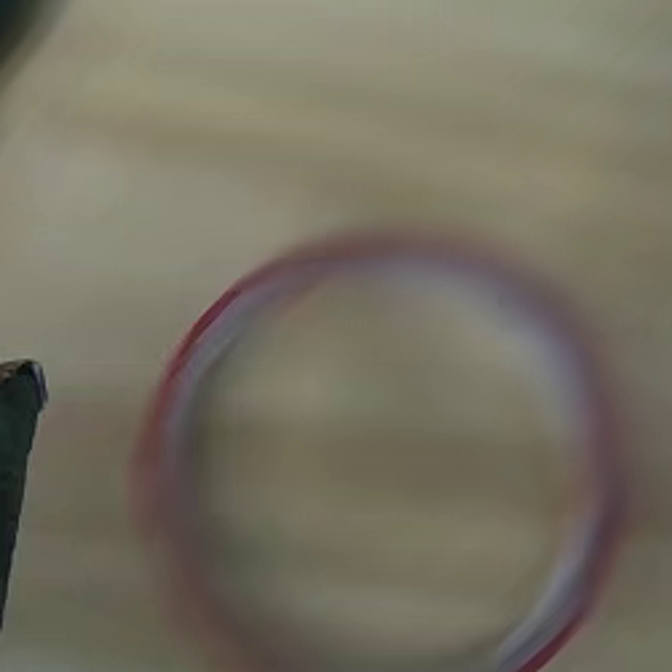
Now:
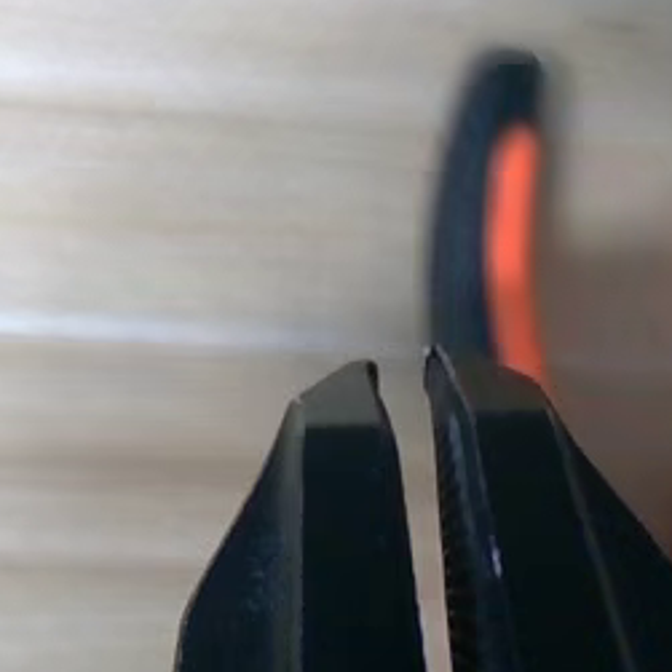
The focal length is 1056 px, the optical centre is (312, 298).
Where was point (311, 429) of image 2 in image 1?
on the gripper
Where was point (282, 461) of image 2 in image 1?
on the gripper
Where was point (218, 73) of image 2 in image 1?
out of view
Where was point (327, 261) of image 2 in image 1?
out of view
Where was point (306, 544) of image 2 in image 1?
on the gripper
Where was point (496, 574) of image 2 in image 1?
on the gripper
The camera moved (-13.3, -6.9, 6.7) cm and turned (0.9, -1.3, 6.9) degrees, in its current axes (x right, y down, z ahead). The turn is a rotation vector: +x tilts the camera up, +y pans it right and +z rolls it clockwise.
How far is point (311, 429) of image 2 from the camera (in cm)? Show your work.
In image 1: it moves with the camera, so can't triangulate
Depth by eye ≈ 8.3 cm
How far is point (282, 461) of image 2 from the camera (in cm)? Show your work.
In image 1: it moves with the camera, so can't triangulate
Depth by eye ≈ 8.2 cm
